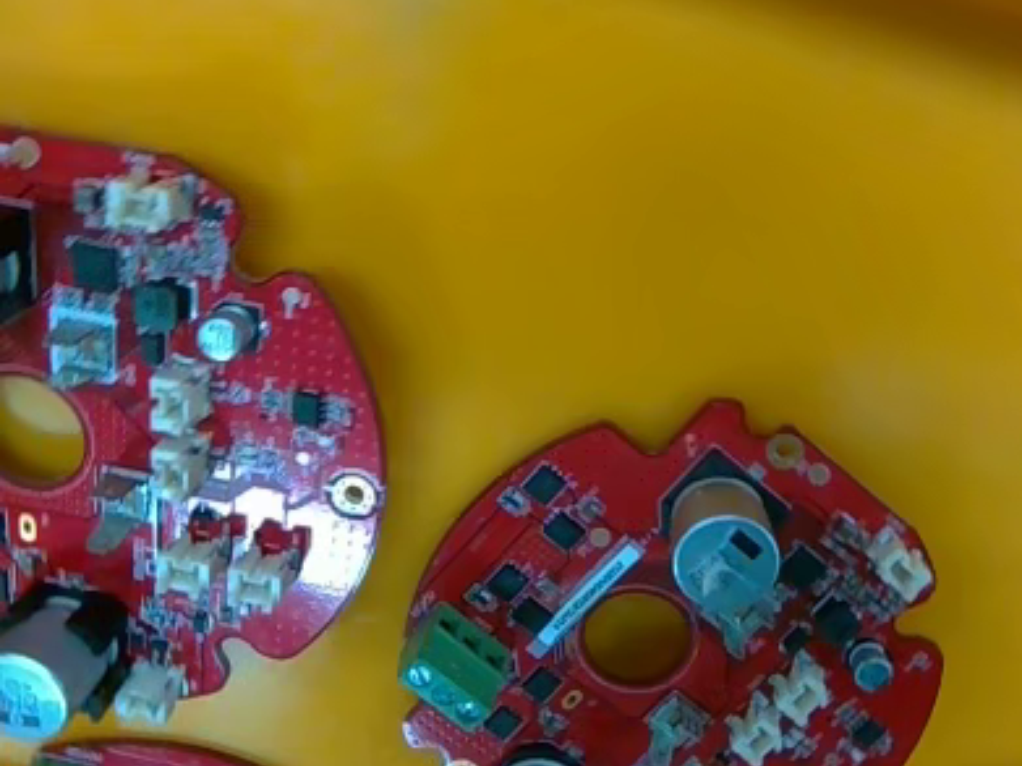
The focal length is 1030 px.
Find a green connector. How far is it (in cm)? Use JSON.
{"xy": [456, 667], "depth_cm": 16.5}
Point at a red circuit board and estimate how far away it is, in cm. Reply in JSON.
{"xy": [615, 498], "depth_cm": 16.9}
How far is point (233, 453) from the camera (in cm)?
14.9
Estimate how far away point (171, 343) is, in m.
0.143
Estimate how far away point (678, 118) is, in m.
0.150
